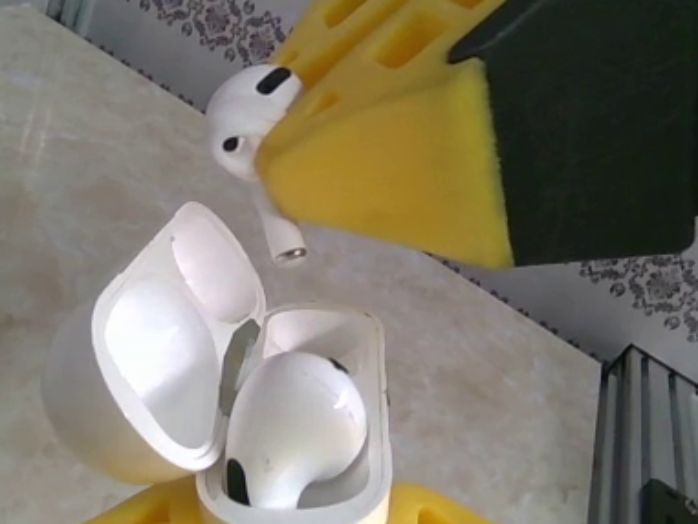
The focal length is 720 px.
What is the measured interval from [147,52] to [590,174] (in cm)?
80.0

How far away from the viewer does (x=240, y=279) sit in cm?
11.5

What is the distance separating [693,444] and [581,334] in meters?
0.156

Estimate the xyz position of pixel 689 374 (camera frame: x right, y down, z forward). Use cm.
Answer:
(33.7, 11.2, 74.2)

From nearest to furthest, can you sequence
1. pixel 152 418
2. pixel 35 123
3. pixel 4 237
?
pixel 152 418 < pixel 4 237 < pixel 35 123

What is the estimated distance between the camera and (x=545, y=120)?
99mm

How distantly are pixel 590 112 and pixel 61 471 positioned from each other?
1.036 ft

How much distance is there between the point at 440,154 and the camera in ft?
0.331

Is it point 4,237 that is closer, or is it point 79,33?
point 4,237

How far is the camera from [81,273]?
45.7cm

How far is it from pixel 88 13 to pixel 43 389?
85.9 centimetres

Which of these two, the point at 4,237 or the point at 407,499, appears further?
the point at 4,237

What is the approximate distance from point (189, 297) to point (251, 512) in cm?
3.4

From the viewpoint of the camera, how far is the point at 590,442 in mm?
575

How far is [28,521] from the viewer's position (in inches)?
12.17

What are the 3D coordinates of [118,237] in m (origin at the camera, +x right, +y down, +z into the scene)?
(-0.166, -0.018, 0.507)

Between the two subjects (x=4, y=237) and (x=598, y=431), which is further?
(x=598, y=431)

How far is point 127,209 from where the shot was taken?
21.26 inches

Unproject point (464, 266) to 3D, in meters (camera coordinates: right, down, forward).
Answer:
(0.120, 0.005, 0.773)

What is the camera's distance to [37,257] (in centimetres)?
45.0

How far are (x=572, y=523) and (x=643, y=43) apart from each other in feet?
1.479

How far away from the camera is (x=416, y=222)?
111mm

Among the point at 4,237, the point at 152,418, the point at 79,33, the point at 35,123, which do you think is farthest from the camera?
the point at 79,33
